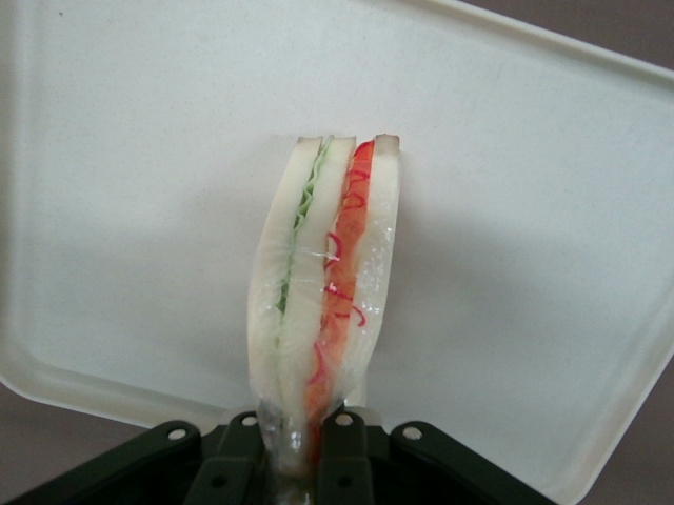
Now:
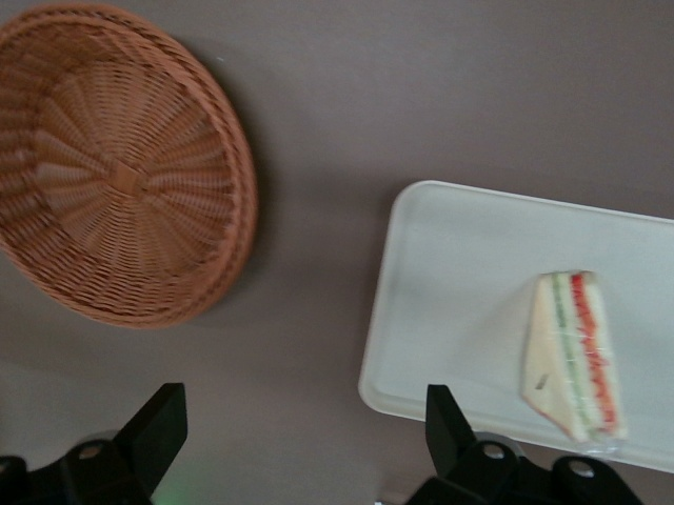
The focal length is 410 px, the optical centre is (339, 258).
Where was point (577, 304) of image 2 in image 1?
[345, 192]
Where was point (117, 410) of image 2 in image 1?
out of view
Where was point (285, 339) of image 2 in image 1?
out of view
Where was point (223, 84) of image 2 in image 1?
out of view
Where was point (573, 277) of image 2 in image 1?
[358, 146]
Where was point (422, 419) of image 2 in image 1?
[106, 414]
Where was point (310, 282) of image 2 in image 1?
out of view
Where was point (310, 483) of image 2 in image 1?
out of view
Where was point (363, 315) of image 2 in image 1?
out of view
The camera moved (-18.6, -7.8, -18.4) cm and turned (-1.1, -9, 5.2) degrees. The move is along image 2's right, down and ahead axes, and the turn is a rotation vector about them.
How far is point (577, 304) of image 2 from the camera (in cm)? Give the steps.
Same point in image 1: (345, 192)
Lens distortion: small
Corrected for the turn = (345, 192) rotated by (1.1, 9, -5.2) degrees = (404, 180)
Parallax in x = 404 - 577 = -173 px
Pixels from centre = 404 - 339 = 65 px
Depth = (focal length * move right - pixels from centre * move ahead) / parallax = (410 * (-18.6) - 65 * (-18.4)) / (-173) = (-7626 - (-1196)) / (-173) = -6430 / (-173) = 37.2 cm
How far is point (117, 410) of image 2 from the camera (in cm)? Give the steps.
Same point in image 1: out of view, so can't triangulate
Depth by eye ~ 53.6 cm
